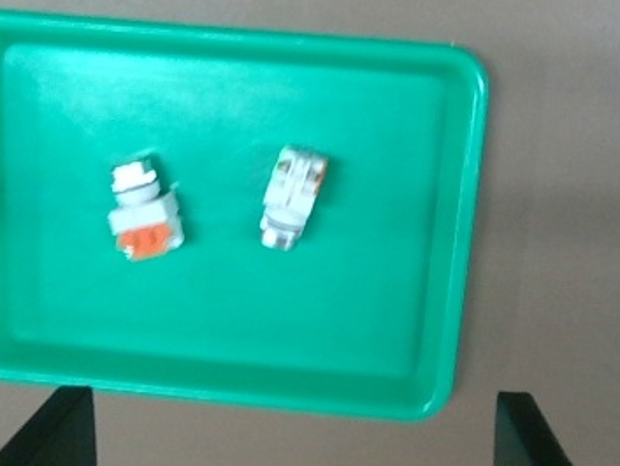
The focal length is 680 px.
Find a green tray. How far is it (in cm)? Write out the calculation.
Location: (339, 324)
Edges: (194, 398), (225, 28)
Apparent span = √((225 - 194)² + (398 - 28)²) = 371 px
Physical span ≈ 25.1 cm
Depth = focal length × physical span / apparent span = 680 × 25.1 / 371 = 46.0 cm
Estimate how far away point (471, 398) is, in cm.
48.7
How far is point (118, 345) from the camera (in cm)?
48.9
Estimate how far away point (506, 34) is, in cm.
43.6
